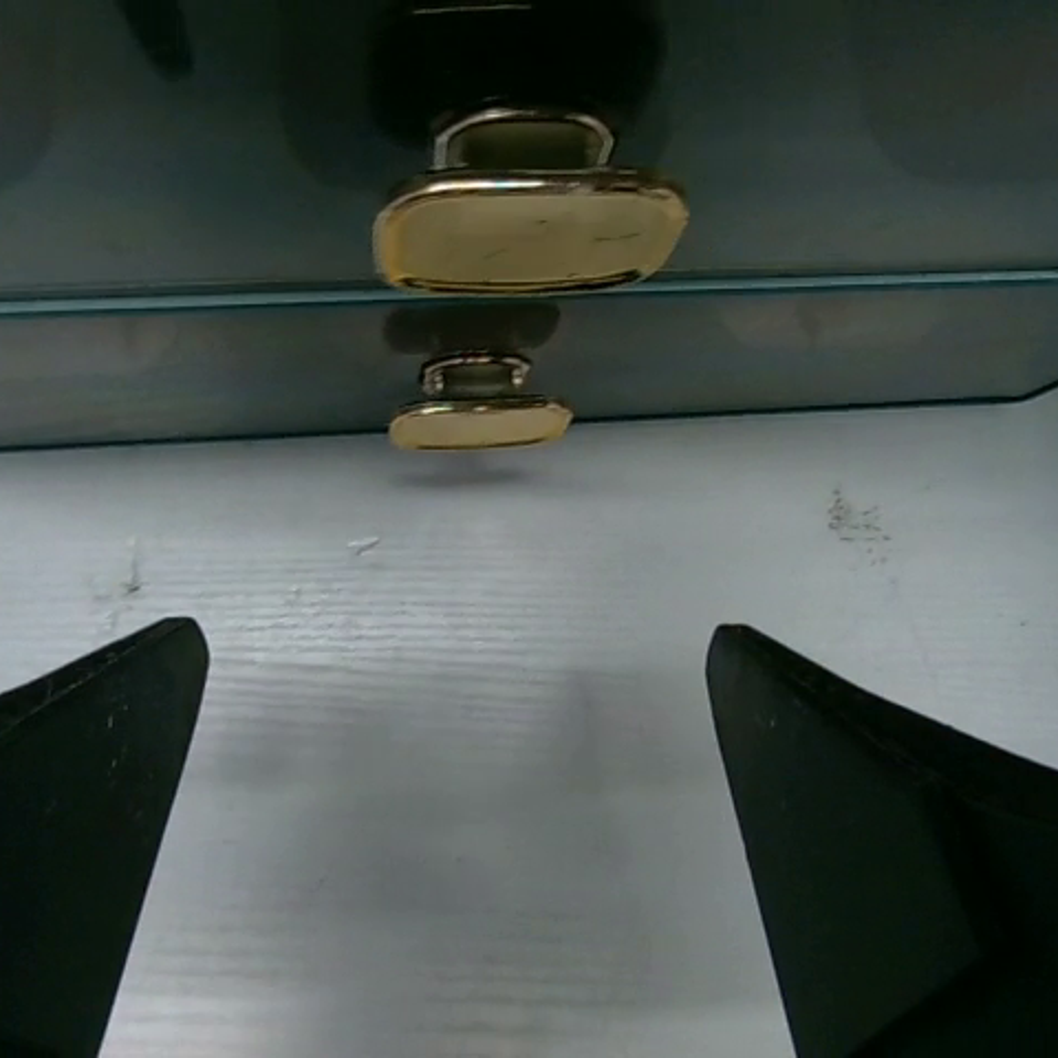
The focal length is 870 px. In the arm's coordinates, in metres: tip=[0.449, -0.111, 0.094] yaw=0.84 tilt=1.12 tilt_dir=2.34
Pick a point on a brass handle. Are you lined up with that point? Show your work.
Brass handle: pixel (530, 228)
Where the gripper would land if lowered vertically: (426, 675)
Error right in the image ≈ 0.004 m
Error up in the image ≈ 0.048 m
Image right, in the arm's axes = (cos(yaw), sin(yaw)) = (cos(0.84), sin(0.84)) = (0.667, 0.745)
Image up, in the arm's axes = (-sin(yaw), cos(yaw)) = (-0.745, 0.667)
Move = error right · image right + error up · image up = 0.004 · (0.667, 0.745) + 0.048 · (-0.745, 0.667) = (-0.033, 0.035) m
Goal = tip + move = (0.449, -0.111) + (-0.033, 0.035) = (0.416, -0.076) m
Length of the move = √((-0.033)² + 0.035²) = 0.048 m
Lined up (within 0.02 m)? 0.048 ≥ 0.02, so no
